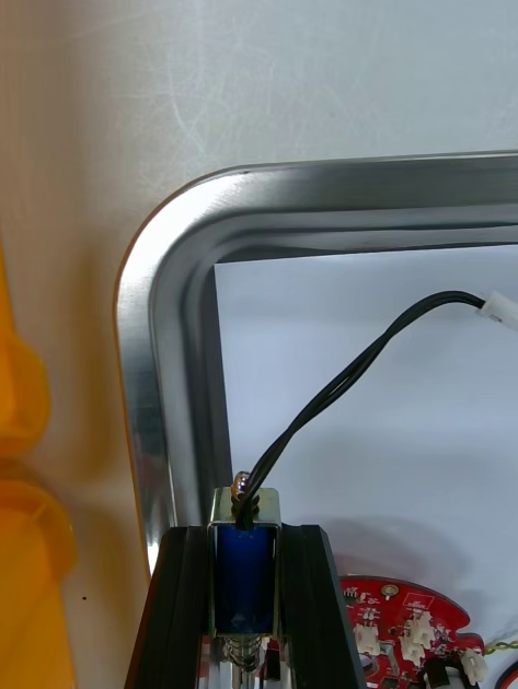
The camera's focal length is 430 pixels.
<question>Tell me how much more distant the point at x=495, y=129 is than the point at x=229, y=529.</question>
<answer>3.5 cm.</answer>
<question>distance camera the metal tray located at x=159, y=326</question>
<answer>12.0 cm.</answer>
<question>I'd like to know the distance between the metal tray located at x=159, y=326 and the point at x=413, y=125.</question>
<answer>9.7 cm.</answer>
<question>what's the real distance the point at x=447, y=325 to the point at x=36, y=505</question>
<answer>16.0 cm.</answer>
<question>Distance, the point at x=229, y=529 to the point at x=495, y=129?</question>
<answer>13.6 cm.</answer>
